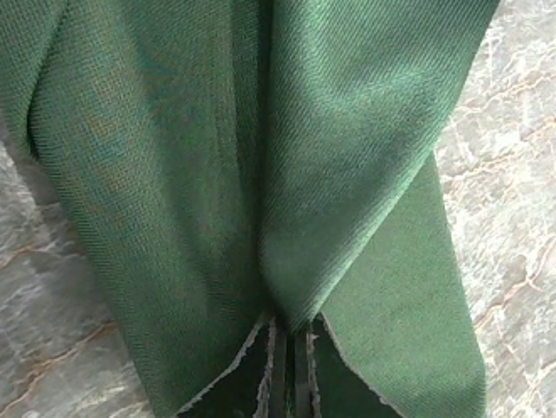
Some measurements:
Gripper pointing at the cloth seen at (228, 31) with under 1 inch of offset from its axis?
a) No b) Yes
a)
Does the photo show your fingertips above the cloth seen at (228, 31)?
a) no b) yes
a)
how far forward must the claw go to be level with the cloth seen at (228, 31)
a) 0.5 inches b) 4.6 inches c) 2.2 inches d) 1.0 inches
d)
